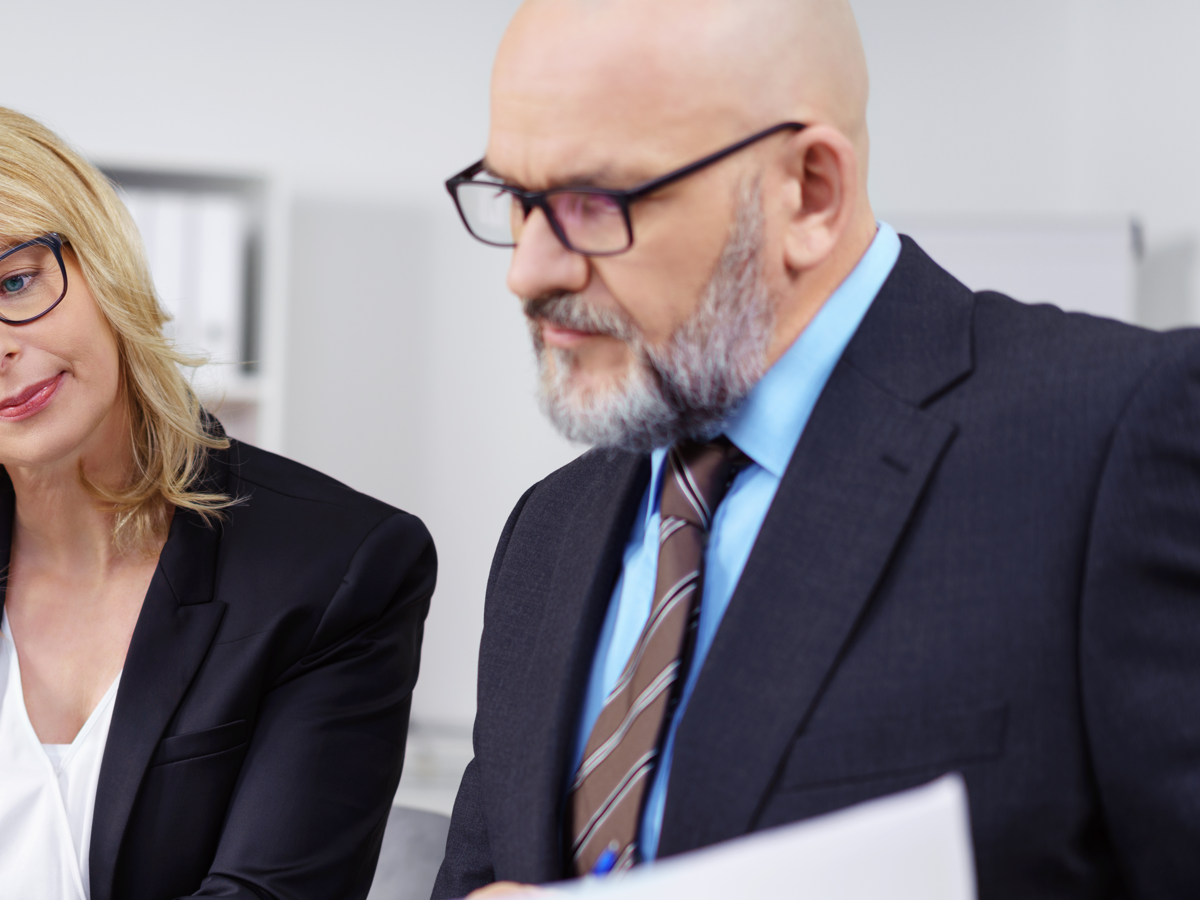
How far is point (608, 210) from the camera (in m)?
1.48
